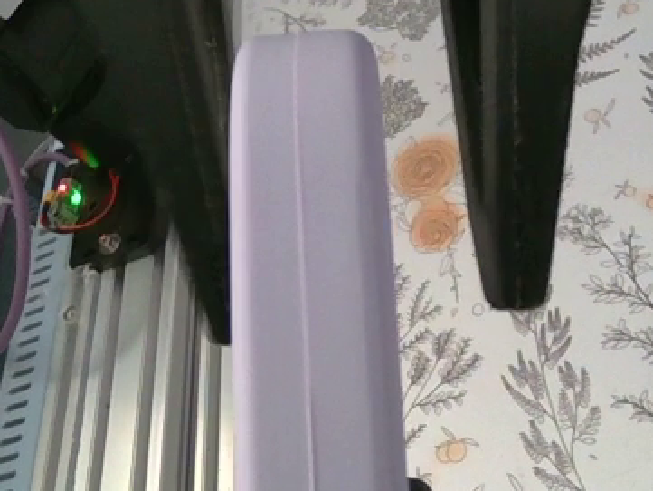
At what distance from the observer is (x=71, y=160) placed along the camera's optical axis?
22.75 inches

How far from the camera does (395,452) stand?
0.201ft

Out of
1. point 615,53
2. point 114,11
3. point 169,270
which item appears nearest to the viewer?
point 114,11

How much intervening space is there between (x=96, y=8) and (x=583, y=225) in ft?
1.040

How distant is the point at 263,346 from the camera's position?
0.063 m

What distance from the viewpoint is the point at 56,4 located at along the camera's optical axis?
0.438m

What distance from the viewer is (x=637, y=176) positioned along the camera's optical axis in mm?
369

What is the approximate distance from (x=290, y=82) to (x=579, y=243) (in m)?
0.318

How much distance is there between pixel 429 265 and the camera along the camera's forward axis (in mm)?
396

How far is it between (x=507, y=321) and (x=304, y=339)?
0.312m

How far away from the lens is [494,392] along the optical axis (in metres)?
0.346

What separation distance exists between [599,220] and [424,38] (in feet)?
0.586

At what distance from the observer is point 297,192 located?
0.068 meters

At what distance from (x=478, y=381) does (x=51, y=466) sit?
0.248 m

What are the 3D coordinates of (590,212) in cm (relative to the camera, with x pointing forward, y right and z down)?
(37.1, 12.6, -1.5)

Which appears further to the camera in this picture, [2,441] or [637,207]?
[2,441]

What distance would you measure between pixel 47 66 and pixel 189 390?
200mm

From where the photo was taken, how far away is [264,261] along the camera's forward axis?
66mm

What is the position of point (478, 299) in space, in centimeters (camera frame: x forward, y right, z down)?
(37.4, 7.3, 2.6)

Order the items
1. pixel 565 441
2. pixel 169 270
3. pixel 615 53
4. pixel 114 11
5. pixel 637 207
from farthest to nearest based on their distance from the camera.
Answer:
pixel 169 270 → pixel 615 53 → pixel 637 207 → pixel 565 441 → pixel 114 11

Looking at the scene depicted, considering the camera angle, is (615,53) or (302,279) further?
(615,53)

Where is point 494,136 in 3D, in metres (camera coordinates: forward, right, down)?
(0.097, 0.021, -0.013)

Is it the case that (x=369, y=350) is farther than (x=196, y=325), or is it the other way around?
(x=196, y=325)
